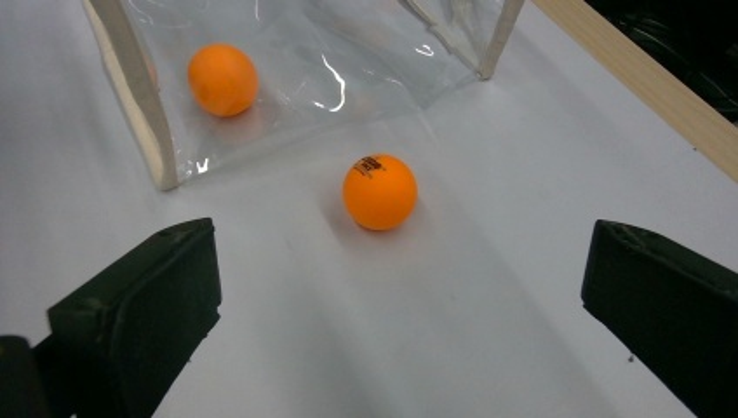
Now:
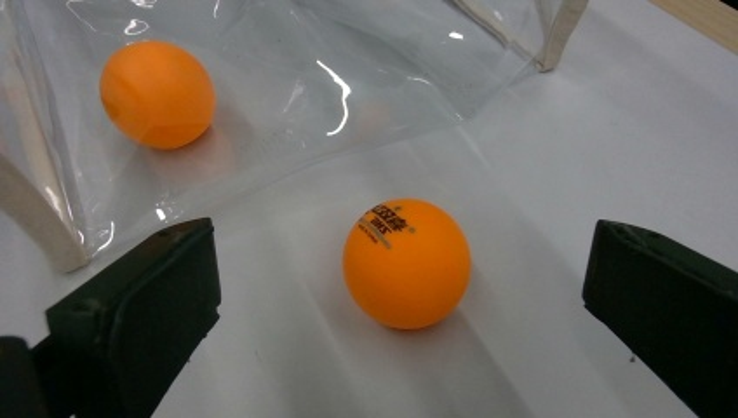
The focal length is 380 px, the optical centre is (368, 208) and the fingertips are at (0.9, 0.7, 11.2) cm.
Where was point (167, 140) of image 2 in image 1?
[225, 111]
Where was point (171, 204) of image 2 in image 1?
[227, 154]
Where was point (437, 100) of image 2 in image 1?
[406, 95]
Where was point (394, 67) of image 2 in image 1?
[378, 70]
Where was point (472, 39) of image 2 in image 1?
[434, 52]
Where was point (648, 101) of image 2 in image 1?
[552, 107]
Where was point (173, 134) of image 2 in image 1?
[230, 108]
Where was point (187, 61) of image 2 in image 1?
[239, 57]
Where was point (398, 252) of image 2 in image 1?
[375, 181]
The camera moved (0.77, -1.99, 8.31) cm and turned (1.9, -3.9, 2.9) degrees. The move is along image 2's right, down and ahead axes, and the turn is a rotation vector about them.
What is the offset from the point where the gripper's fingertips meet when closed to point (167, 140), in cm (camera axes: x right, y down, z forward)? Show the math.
In image 1: (225, 111)
Lens distortion: small
With the camera's turn undone = (225, 111) rotated by (-1.9, 3.9, -2.9) degrees = (251, 133)
Shift in x = 251 − 167 = 84 px
Pixels from centre = 251 − 368 = -117 px
Depth = (focal length × move right − pixels from centre × move ahead) / shift = (380 × 0.77 − (-117) × 8.31) / 84 = (292.6 − (-972.27)) / 84 = 1264.87 / 84 = 15.1 cm
Right of the camera = (x − centre x) × depth / focal length = (167 − 368) × 15.1 / 380 = -8.0 cm
Down from the camera = (y − centre y) × depth / focal length = (140 − 208) × 15.1 / 380 = -2.7 cm
From the fingertips = (right, down, depth) − fingertips = (-8.0, -2.7, 15.1) − (0.9, 0.7, 11.2) = (-8.9, -3.4, 3.9) cm
Between the fingers? no
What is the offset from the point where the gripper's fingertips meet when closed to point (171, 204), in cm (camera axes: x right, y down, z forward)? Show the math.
In image 1: (227, 154)
Lens distortion: small
With the camera's turn undone = (227, 154) rotated by (-1.9, 3.9, -2.9) degrees = (254, 174)
Shift in x = 254 − 171 = 83 px
Pixels from centre = 254 − 368 = -114 px
Depth = (focal length × move right − pixels from centre × move ahead) / shift = (380 × 0.77 − (-114) × 8.31) / 83 = (292.6 − (-947.34)) / 83 = 1239.94 / 83 = 14.9 cm
Right of the camera = (x − centre x) × depth / focal length = (171 − 368) × 14.9 / 380 = -7.7 cm
Down from the camera = (y − centre y) × depth / focal length = (204 − 208) × 14.9 / 380 = -0.2 cm
From the fingertips = (right, down, depth) − fingertips = (-7.7, -0.2, 14.9) − (0.9, 0.7, 11.2) = (-8.6, -0.9, 3.7) cm
Between the fingers? no
